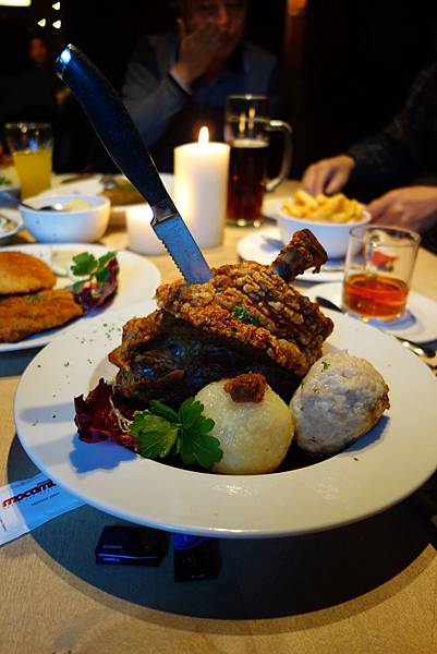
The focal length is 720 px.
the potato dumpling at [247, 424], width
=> Roughly 0.063 meters
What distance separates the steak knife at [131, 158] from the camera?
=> Roughly 0.469 meters
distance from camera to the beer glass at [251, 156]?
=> Roughly 0.874 meters
